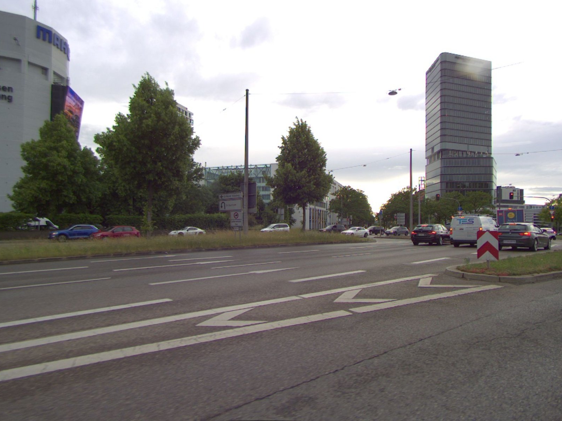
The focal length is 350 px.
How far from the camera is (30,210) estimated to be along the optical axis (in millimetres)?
33650

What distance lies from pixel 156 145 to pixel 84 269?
10.5 metres

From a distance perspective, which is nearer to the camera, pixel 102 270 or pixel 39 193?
pixel 102 270

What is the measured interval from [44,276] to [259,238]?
49.2 ft

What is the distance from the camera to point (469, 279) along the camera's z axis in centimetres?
807

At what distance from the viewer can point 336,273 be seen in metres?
8.74

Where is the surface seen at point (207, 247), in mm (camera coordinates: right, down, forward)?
(-4236, 2031, 19506)

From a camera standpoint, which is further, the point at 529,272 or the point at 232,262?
the point at 232,262

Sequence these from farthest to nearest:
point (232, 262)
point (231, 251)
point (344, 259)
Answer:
point (231, 251) → point (344, 259) → point (232, 262)

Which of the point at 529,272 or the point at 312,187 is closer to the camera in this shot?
the point at 529,272

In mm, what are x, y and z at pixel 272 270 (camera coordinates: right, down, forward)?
(-248, 1581, 9461)

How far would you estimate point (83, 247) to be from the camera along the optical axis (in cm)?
1578

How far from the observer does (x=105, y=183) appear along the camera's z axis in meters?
40.4

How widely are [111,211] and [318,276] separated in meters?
38.7

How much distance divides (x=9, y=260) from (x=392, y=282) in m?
14.3

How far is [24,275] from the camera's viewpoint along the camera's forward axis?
890 cm

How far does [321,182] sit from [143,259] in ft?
65.9

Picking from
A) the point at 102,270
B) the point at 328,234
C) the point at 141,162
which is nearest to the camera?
the point at 102,270

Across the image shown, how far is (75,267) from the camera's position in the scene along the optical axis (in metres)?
10.6

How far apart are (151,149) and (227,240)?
689 cm

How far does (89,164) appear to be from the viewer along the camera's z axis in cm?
3711

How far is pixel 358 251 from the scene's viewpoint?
50.6 feet

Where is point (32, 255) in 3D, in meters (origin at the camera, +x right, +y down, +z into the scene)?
(-10.32, 1.81, 13.83)
